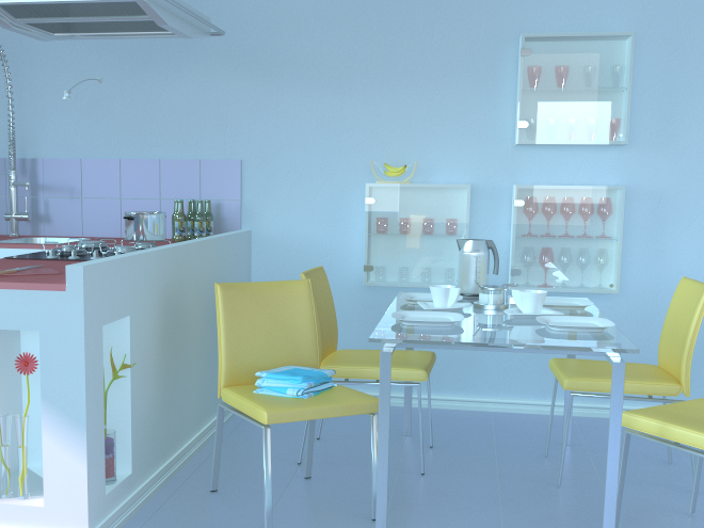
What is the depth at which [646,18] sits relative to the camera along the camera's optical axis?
4.12m

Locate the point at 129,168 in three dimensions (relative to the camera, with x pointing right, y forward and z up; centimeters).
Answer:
(-105, 443, 45)

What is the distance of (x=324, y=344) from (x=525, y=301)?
779mm

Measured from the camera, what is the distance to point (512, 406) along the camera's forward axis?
431 centimetres

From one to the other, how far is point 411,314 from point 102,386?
1030 millimetres

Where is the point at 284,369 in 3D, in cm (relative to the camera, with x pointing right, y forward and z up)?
(-21, 296, -33)

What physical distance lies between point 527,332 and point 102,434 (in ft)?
4.19

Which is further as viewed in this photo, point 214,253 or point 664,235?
point 664,235

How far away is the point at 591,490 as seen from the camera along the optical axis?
3236 millimetres

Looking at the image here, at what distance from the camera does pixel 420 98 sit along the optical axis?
4.26 metres

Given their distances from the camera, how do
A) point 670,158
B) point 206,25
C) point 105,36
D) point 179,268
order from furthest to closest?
1. point 670,158
2. point 105,36
3. point 206,25
4. point 179,268

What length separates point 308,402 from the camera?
278cm

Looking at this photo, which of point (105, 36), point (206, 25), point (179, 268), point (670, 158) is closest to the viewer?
point (179, 268)

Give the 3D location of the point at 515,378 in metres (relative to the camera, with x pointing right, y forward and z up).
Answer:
(0.74, 4.31, -0.52)

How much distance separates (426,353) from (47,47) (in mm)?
2346

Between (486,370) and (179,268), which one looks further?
(486,370)

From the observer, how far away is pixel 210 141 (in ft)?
14.4

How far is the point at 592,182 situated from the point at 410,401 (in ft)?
4.13

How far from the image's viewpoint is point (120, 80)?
4418 millimetres

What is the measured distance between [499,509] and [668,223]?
5.73ft

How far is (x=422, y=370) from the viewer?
331 cm

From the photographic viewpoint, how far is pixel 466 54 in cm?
422

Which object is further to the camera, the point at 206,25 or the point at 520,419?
the point at 520,419
